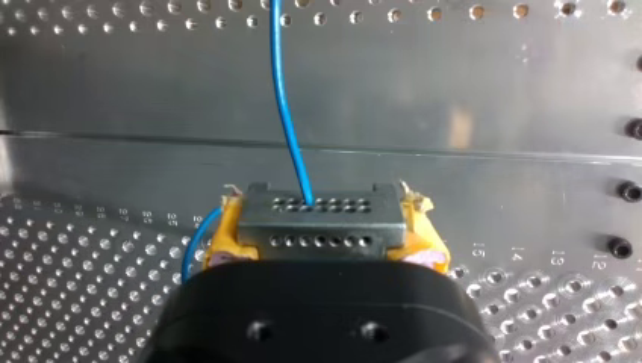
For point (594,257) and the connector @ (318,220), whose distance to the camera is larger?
point (594,257)
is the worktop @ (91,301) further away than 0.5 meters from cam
Nope
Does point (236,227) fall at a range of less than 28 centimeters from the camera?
Yep
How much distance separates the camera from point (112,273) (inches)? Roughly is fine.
13
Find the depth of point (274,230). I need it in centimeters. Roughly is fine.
11
